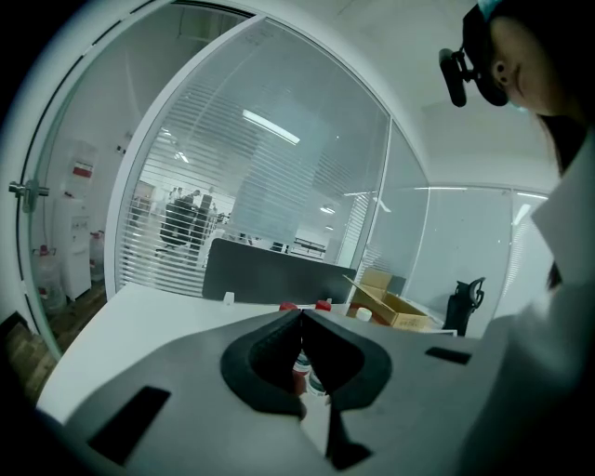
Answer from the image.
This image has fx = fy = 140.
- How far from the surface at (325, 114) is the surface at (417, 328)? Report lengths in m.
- approx. 1.089 m
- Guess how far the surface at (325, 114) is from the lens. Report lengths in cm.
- approx. 62.1 cm
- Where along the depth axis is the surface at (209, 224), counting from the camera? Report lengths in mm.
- approx. 486 mm
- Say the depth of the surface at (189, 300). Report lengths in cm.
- approx. 40.7 cm
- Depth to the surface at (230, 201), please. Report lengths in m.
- approx. 0.511 m
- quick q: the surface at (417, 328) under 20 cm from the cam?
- nope
